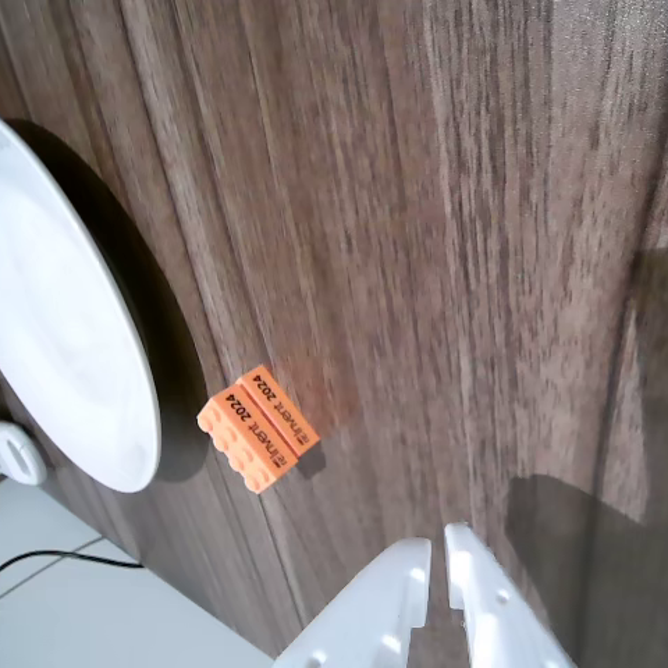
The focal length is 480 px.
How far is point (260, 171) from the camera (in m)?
0.137
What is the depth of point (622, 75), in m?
0.080
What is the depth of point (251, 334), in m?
0.173
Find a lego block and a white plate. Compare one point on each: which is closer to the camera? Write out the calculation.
Lego block: at (240, 430), depth ≈ 16.0 cm
White plate: at (57, 333), depth ≈ 26.8 cm
Comparison: 16.0 < 26.8
Closer to the camera: lego block
